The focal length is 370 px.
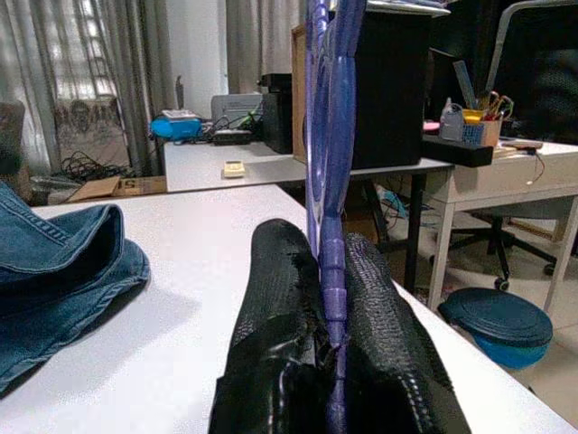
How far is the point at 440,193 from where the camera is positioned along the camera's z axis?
97.3 cm

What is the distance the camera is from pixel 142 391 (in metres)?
0.25

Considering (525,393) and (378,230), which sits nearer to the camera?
(525,393)

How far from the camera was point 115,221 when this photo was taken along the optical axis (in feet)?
1.10

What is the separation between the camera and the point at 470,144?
3.087ft

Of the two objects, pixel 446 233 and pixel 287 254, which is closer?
pixel 287 254

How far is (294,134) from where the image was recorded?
1.01 meters

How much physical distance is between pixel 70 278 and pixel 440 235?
91.1cm

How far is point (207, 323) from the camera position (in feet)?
1.04

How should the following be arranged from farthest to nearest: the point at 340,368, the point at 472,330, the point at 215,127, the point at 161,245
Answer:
the point at 215,127 → the point at 472,330 → the point at 161,245 → the point at 340,368

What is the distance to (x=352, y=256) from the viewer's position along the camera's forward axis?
0.252 ft

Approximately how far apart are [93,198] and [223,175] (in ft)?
2.23

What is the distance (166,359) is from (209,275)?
133 mm

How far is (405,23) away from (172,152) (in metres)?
0.78

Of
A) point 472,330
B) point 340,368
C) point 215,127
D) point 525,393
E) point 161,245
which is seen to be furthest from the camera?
point 215,127

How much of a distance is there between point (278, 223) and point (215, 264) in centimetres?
35.4

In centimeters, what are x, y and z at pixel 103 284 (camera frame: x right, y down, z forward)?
(-16.1, 6.1, 32.3)

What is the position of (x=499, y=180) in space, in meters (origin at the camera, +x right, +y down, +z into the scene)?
(0.577, -0.094, 0.979)

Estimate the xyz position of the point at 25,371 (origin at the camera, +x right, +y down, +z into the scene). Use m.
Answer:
(-0.190, 0.113, 0.268)

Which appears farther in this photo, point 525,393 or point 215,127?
point 215,127

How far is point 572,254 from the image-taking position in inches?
67.20

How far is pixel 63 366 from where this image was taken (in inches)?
10.71

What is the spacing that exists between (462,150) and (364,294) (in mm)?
950
